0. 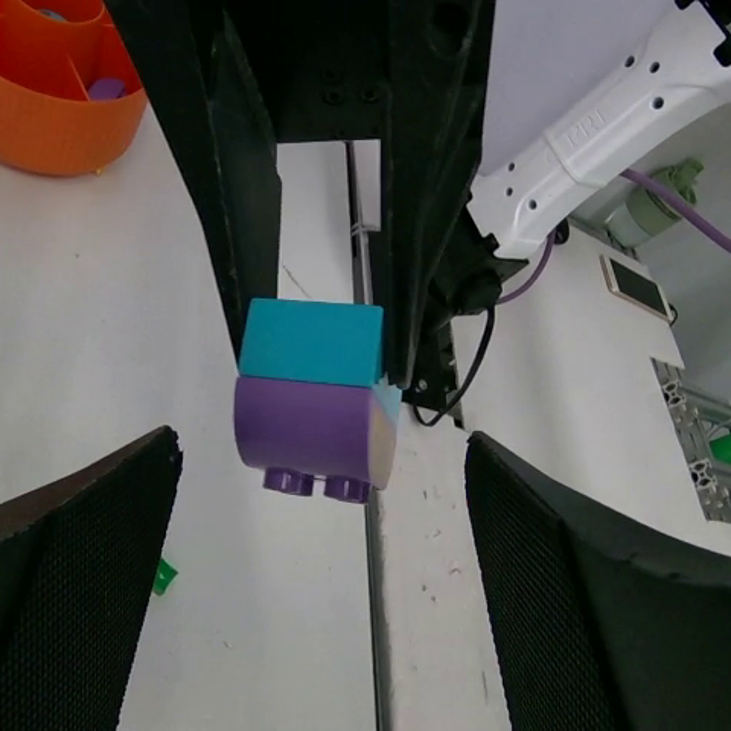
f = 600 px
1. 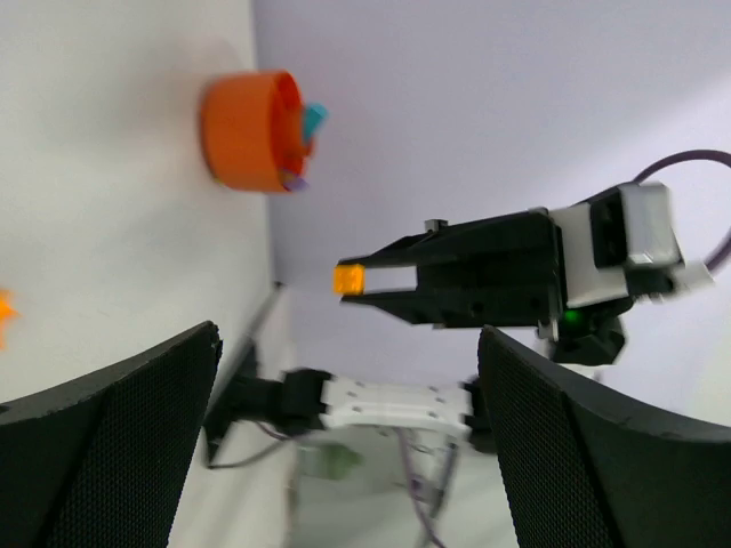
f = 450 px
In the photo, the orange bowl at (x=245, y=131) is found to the left of the gripper.
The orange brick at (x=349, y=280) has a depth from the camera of 255 mm.
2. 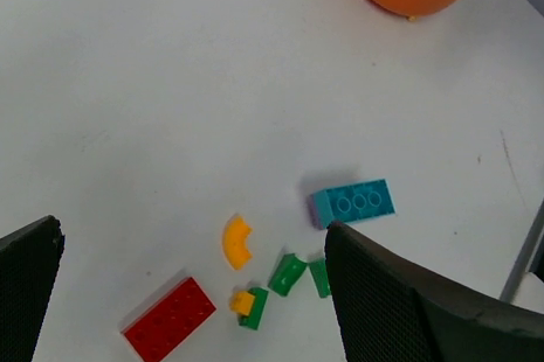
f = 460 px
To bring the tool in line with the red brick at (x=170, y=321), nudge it left.
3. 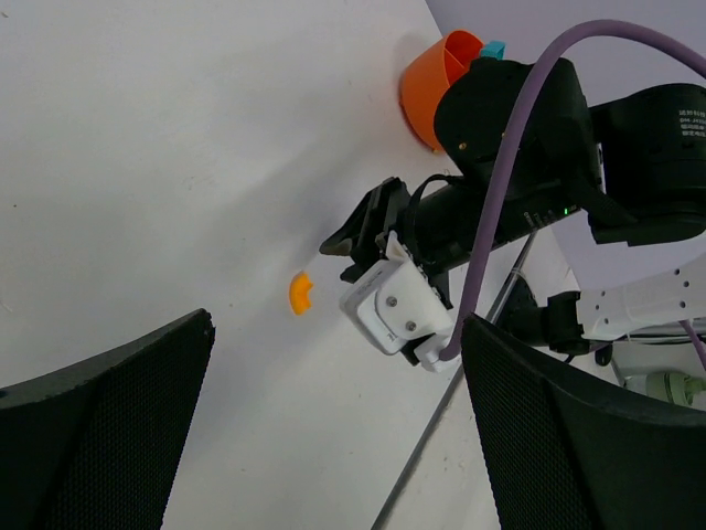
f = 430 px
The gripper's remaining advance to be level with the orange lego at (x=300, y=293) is 175 mm.
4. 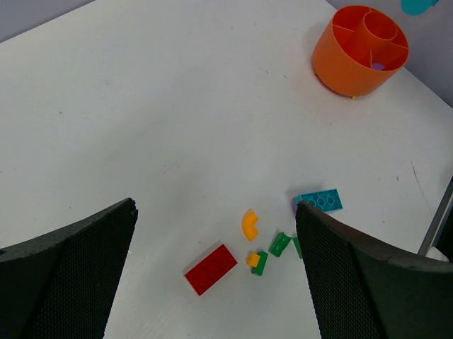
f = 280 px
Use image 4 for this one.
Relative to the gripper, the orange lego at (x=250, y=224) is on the right.
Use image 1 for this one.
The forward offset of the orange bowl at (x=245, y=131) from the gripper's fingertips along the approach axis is 364 mm.
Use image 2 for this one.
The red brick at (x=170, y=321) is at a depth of 328 mm.
